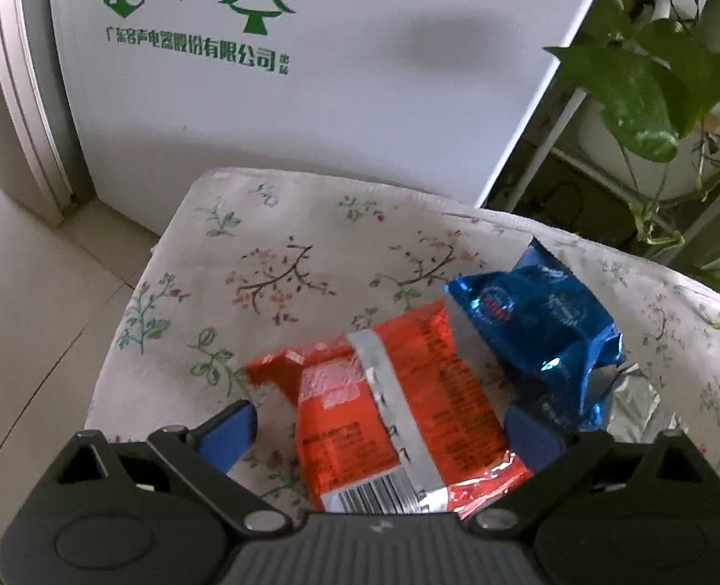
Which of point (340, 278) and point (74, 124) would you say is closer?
point (340, 278)

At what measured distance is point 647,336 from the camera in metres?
0.23

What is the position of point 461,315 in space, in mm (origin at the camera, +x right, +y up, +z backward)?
(55, -12, -207)

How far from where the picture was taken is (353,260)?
0.22 meters

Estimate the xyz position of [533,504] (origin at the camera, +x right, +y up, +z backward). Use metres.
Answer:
(0.032, -0.039, -0.060)

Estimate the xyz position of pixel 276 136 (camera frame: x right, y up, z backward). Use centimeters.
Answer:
(-6.5, 11.9, -28.1)

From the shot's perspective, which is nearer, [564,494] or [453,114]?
[564,494]

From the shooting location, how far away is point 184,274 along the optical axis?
0.19m

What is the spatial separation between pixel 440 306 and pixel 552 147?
0.39 meters

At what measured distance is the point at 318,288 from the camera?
20.1cm

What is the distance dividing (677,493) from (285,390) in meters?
0.14

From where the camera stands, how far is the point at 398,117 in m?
0.23

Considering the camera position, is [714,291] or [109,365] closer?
[109,365]

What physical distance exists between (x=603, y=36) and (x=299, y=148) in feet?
0.76

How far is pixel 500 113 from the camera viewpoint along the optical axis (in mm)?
198

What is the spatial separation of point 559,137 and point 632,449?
0.48 meters

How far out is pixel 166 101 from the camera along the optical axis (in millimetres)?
299

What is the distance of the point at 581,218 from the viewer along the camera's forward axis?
64.3cm

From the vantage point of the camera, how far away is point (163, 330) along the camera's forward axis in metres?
0.17

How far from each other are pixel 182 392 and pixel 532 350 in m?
0.15

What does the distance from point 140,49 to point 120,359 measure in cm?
28.2

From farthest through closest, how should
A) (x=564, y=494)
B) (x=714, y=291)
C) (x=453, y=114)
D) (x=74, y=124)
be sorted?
(x=74, y=124)
(x=714, y=291)
(x=453, y=114)
(x=564, y=494)

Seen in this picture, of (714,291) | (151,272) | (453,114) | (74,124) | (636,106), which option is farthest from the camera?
(74,124)
